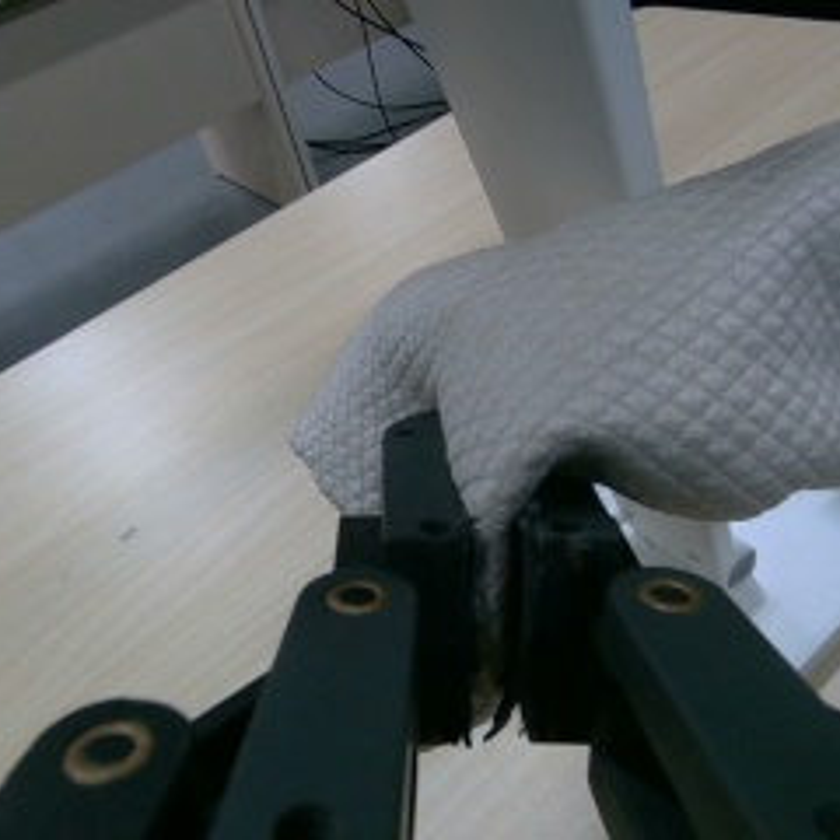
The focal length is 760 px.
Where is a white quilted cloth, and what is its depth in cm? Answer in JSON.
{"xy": [754, 341], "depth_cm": 8.4}
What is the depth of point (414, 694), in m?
0.063
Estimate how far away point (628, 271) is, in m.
0.091
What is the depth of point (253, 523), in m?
0.343
